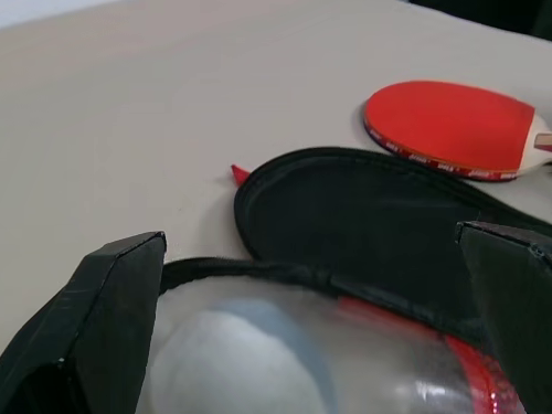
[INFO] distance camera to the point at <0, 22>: 536 millimetres
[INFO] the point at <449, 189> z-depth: 312 millimetres
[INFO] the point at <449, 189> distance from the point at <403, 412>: 171 millimetres
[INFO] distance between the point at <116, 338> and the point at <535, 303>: 72 millimetres
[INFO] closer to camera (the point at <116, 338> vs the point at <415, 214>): The point at <116, 338>
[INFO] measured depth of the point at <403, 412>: 194 millimetres
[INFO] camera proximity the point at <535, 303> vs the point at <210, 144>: The point at <535, 303>
